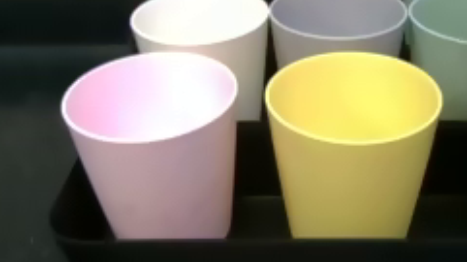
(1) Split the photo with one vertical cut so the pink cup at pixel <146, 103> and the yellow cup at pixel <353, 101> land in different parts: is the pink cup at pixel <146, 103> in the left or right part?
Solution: Left
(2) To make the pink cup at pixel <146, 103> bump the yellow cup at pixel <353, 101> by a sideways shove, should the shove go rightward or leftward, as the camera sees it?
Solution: Rightward
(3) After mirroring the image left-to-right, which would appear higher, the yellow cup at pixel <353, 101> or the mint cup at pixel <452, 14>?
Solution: The mint cup
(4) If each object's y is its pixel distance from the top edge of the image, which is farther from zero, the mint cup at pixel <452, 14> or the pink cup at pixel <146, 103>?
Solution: The pink cup
